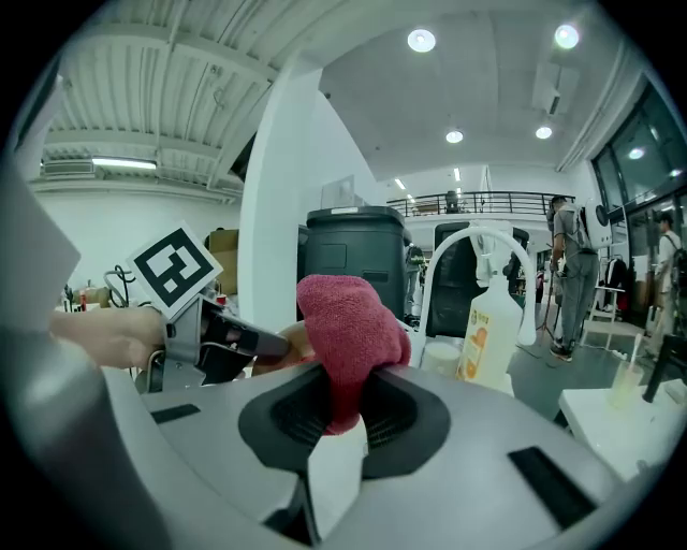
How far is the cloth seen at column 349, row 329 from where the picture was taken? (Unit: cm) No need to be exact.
Around 8 cm
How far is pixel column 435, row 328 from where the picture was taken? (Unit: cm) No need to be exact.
Around 81 cm
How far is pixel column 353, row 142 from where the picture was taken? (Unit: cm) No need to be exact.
Around 267 cm
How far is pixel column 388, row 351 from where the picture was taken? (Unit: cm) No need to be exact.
Around 8 cm
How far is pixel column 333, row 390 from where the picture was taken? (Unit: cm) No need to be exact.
Around 8 cm
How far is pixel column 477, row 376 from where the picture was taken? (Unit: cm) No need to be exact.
Around 23 cm
